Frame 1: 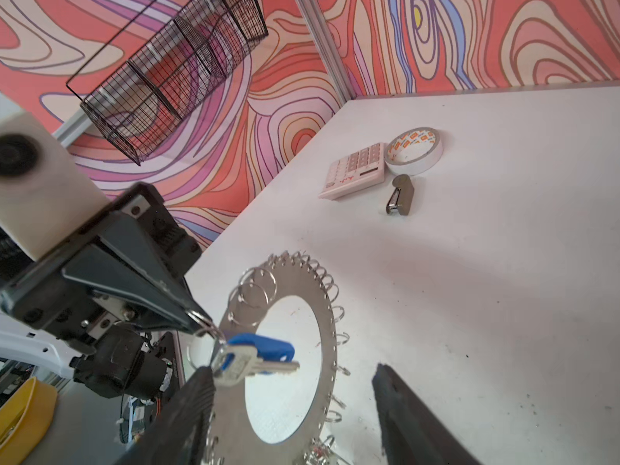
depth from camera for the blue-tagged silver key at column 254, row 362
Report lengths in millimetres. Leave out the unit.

127

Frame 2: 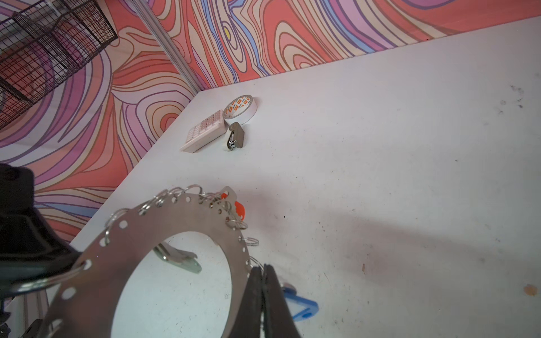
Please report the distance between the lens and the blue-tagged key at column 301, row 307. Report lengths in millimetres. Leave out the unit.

198

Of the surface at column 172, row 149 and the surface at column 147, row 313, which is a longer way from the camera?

surface at column 172, row 149

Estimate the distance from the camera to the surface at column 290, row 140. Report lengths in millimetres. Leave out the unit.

361

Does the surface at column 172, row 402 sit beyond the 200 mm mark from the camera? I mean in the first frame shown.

Nope.

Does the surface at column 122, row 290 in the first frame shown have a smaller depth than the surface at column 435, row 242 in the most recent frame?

Yep.

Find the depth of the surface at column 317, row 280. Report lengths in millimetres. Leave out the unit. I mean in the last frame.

207

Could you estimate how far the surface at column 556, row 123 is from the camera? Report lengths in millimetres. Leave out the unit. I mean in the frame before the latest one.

377

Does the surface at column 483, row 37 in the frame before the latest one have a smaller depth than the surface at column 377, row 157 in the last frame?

Nope.

